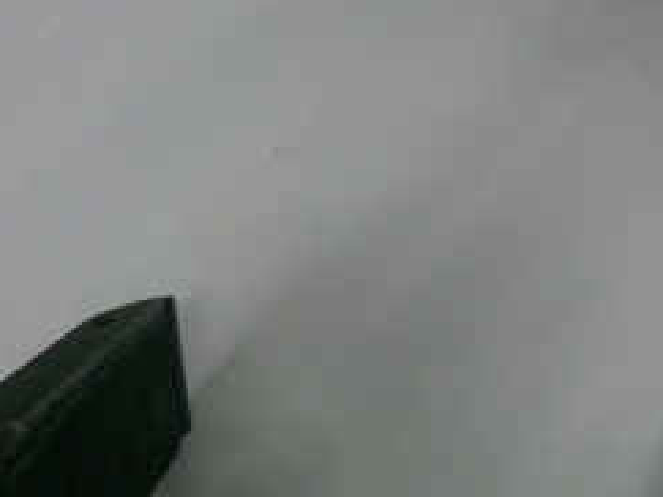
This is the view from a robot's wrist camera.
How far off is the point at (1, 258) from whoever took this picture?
12.5 centimeters.
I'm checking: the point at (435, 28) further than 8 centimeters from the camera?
Yes.
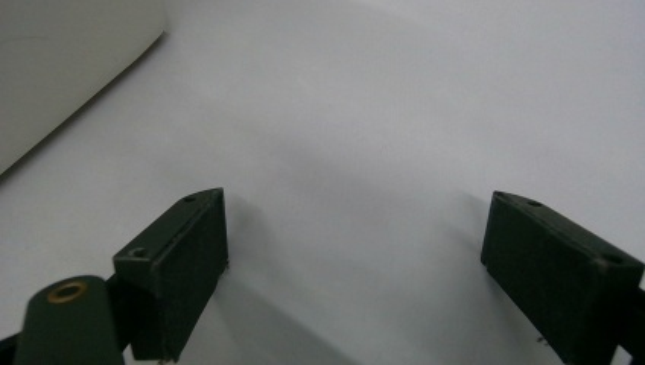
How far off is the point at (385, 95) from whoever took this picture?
14.3 centimeters.
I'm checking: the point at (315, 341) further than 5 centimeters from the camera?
Yes.
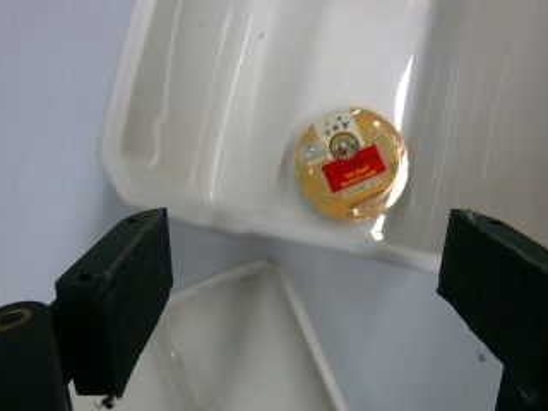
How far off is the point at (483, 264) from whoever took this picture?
8.5 centimeters.
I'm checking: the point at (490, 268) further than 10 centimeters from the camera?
No.
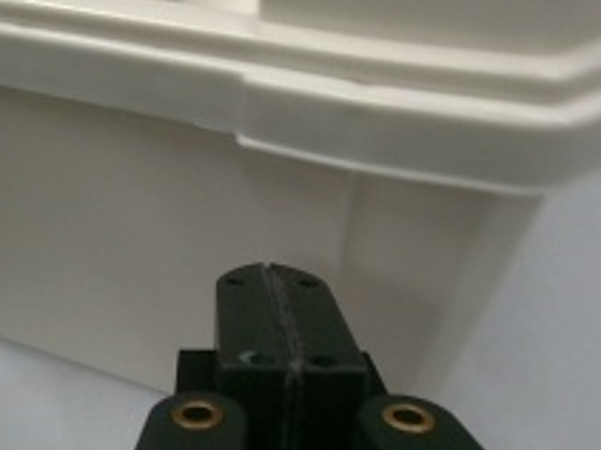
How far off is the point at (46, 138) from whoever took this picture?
12.5 centimeters.
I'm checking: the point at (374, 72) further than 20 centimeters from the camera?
No.
